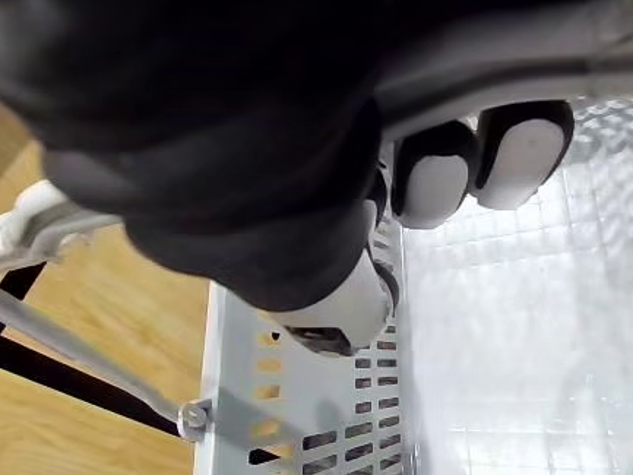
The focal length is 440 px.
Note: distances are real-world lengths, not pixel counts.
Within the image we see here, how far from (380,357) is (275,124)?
0.31 meters

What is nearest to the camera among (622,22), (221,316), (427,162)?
(622,22)

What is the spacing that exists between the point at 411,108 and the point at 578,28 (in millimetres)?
25

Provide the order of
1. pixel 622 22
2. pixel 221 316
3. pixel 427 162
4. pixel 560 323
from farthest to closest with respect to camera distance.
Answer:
pixel 560 323 → pixel 221 316 → pixel 427 162 → pixel 622 22

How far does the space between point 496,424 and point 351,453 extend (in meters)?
0.11

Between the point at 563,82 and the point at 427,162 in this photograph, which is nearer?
the point at 563,82

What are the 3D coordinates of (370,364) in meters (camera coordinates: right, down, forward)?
(0.040, 0.093, 0.323)

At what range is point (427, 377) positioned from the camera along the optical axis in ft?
1.12

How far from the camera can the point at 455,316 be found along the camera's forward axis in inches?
13.36

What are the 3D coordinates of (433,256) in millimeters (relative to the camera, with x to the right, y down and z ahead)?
(95, 15, 355)

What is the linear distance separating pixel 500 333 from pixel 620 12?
0.984 feet

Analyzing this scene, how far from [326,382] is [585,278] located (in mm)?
194

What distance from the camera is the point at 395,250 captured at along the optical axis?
0.36m

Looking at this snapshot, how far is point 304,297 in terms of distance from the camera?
0.269ft

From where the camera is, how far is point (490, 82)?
0.07 metres

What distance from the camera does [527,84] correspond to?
6.5 centimetres

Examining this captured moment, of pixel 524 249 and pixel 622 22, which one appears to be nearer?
pixel 622 22

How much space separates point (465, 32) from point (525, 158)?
41mm

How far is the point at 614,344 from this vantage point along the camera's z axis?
0.937 ft

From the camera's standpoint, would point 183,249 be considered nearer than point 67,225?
Yes

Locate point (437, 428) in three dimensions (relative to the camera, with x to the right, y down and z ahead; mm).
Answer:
(91, 144, 330)

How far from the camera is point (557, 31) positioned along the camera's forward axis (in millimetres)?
60

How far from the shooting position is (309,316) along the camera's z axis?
0.292ft
